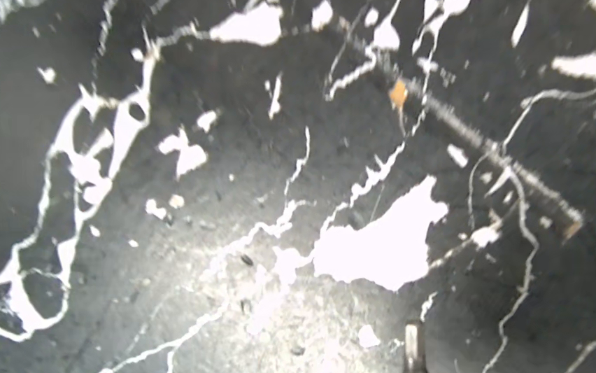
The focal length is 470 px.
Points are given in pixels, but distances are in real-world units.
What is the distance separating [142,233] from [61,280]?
3.1cm

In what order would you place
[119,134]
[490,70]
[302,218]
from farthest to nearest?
[119,134] → [302,218] → [490,70]

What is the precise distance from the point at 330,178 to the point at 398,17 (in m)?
0.05

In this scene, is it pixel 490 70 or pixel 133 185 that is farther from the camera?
pixel 133 185

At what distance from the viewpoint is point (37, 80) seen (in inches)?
7.01

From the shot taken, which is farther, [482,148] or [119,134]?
[119,134]

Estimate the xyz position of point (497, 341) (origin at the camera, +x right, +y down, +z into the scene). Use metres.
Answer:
(0.057, 0.042, 0.129)

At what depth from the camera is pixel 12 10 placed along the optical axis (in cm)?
18.1

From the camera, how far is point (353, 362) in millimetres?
144

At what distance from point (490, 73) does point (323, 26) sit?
0.172 feet

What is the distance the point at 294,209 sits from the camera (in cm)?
14.8

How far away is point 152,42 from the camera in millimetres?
163

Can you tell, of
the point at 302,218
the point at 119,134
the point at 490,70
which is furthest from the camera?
the point at 119,134

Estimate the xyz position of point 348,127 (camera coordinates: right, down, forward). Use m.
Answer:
(0.016, -0.017, 0.142)

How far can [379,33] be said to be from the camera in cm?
13.7

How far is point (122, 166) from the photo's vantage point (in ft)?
0.55

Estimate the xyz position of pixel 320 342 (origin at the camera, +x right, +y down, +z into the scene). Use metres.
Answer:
(0.008, 0.043, 0.147)

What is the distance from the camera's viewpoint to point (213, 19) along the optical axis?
0.16 m

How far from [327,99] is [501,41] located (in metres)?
0.06

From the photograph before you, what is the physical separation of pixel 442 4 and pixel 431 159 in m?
0.04

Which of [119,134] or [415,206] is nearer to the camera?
[415,206]

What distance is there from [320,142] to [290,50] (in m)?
0.03

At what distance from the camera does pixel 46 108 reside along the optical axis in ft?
0.58
